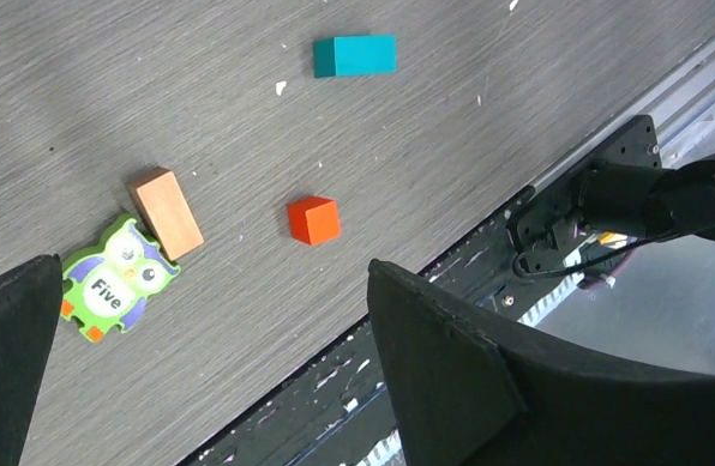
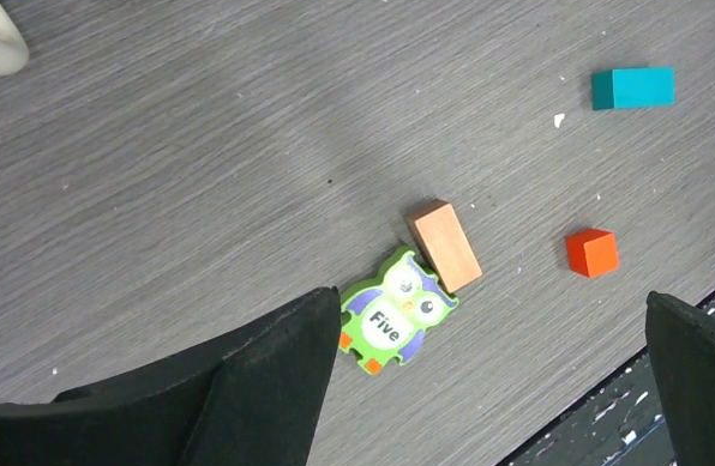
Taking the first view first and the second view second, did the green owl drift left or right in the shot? Right.
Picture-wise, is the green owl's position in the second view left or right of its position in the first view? Right.
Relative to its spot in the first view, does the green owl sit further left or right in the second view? Right.
